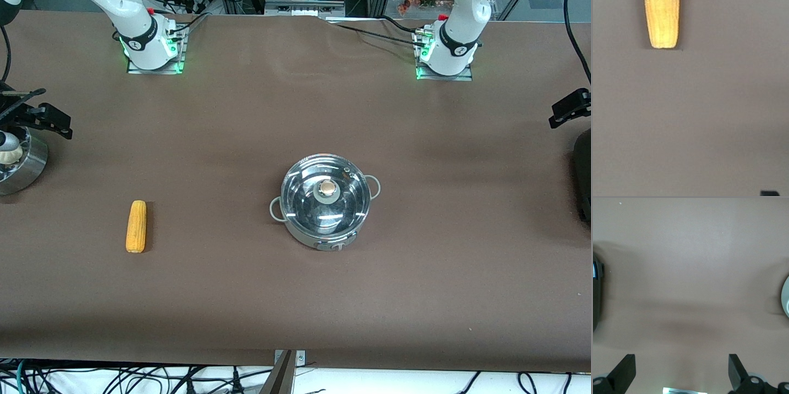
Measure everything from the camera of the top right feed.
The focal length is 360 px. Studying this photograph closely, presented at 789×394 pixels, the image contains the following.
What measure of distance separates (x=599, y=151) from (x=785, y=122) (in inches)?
11.99

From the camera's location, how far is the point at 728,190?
60.9 cm

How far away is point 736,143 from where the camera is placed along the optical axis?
585mm

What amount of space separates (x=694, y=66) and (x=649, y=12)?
11.2 cm

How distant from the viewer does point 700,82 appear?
555 millimetres

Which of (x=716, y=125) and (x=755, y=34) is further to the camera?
(x=716, y=125)

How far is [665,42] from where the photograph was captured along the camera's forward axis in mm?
504

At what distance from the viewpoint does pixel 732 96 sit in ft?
1.847

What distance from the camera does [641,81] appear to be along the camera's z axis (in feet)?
1.814

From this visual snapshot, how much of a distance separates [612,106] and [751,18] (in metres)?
0.254

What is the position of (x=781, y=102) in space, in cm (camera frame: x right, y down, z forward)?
(14.2, 0.6, 56.8)

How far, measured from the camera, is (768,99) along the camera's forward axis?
0.566m

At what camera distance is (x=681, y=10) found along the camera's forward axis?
20.62 inches

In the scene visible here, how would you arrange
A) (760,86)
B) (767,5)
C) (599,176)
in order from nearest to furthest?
(767,5)
(760,86)
(599,176)

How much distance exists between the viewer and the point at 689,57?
544 millimetres

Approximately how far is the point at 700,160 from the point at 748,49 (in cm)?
19.7

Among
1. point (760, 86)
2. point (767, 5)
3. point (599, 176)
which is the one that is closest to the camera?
point (767, 5)

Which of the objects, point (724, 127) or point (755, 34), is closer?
point (755, 34)

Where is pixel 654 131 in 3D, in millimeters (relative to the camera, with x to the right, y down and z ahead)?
(-59, 52, 576)

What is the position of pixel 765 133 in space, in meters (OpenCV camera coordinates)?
(0.119, 0.057, 0.582)

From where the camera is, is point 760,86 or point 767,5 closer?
point 767,5

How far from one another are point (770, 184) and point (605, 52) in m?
0.344

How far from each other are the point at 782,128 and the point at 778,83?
75 mm
